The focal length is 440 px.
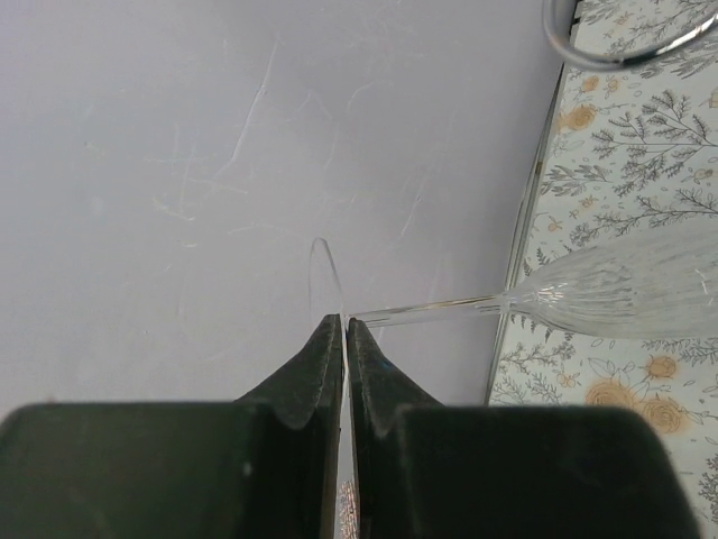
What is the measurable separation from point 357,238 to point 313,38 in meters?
0.176

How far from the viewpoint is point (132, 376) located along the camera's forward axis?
315 millimetres

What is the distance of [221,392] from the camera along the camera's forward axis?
35.6cm

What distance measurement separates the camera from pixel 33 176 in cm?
27.4

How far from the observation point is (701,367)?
345 millimetres

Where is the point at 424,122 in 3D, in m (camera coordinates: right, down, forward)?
(0.076, -0.153, 0.446)

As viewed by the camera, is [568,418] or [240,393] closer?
[568,418]

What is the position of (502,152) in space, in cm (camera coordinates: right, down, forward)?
(17.7, -14.2, 51.2)

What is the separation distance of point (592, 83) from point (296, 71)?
0.331 metres

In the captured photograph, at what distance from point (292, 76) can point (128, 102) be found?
131mm

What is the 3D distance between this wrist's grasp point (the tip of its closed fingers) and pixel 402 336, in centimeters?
32.0

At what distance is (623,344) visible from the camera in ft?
1.292

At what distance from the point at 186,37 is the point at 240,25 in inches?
1.72

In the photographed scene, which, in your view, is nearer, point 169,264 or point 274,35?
point 169,264

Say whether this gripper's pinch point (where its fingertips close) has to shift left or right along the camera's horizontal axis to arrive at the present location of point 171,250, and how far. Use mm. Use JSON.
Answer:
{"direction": "left", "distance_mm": 131}

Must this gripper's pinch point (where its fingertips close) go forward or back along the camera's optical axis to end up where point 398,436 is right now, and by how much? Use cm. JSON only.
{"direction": "back", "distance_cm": 11.5}

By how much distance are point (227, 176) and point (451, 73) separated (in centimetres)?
26.5

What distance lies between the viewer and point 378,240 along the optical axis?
434mm

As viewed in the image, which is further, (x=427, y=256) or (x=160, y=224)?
(x=427, y=256)

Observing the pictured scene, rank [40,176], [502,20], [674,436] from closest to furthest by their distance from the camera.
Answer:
[40,176] < [674,436] < [502,20]

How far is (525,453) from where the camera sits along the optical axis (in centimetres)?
3.1

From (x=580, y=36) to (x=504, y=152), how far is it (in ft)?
0.512

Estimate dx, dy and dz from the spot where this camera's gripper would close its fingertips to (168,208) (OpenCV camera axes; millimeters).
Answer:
(-132, -66, 173)

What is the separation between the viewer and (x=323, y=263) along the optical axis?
406mm

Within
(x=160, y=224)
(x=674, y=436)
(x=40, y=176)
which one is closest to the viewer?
(x=40, y=176)

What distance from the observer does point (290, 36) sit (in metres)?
0.356

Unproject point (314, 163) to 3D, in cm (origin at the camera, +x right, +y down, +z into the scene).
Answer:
(-3.1, -9.7, 38.6)
